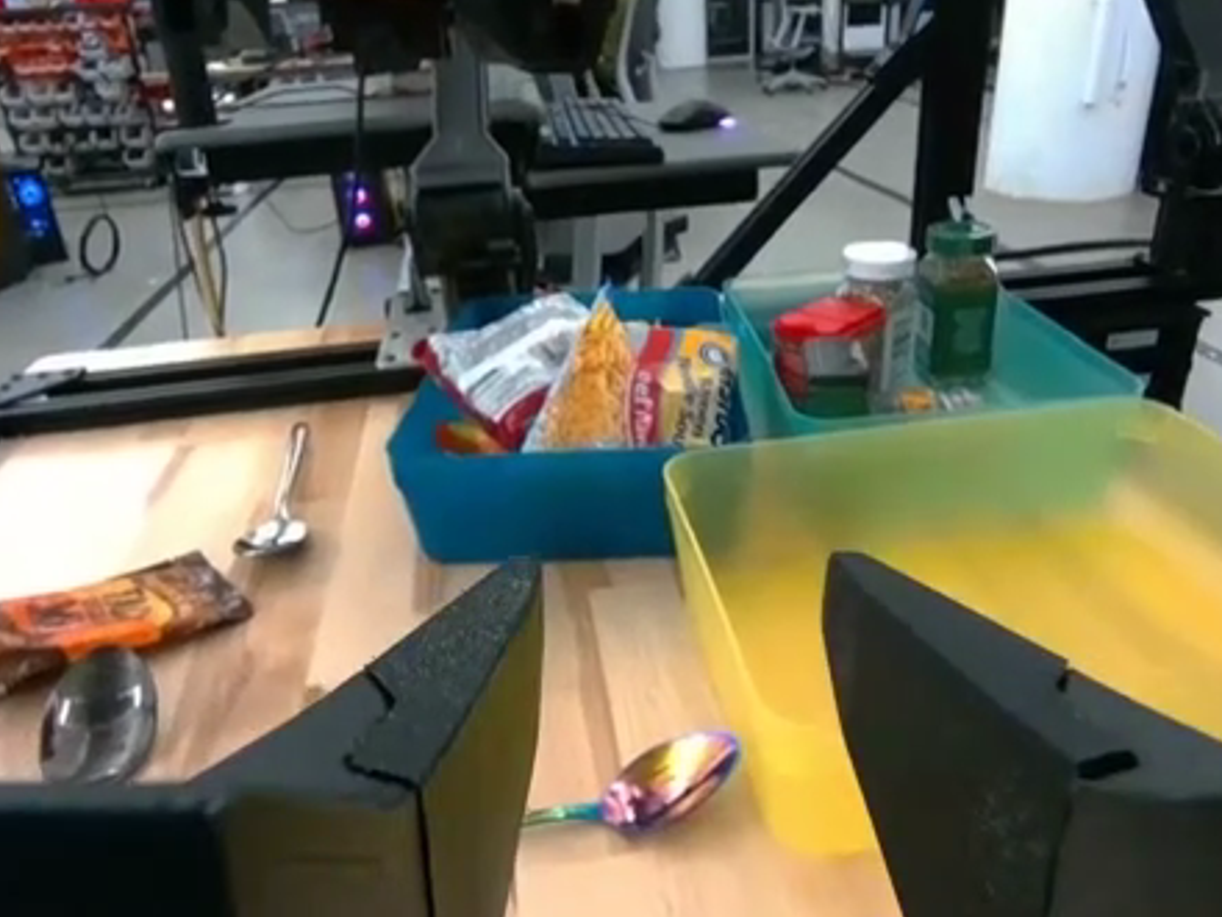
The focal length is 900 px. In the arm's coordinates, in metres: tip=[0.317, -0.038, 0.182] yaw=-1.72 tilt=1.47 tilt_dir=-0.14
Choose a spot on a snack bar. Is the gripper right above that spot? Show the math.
Snack bar: pixel (84, 615)
Going straight down, the gripper lands: below the picture
Error right in the picture: about -0.274 m
Error up in the picture: about 0.254 m
Picture right, in the arm's axes = (cos(yaw), sin(yaw)) = (cos(-1.72), sin(-1.72)) = (-0.149, -0.989)
Picture up, in the arm's axes = (-sin(yaw), cos(yaw)) = (0.989, -0.149)
Move = error right * picture right + error up * picture up = -0.274 * (-0.149, -0.989) + 0.254 * (0.989, -0.149) = (0.292, 0.233) m
Target = tip + move = (0.317, -0.038) + (0.292, 0.233) = (0.609, 0.195) m
Distance to move = sqrt(0.292^2 + 0.233^2) = 0.374 m
Lined up (within 0.02 m)? 0.374 >= 0.02, so no
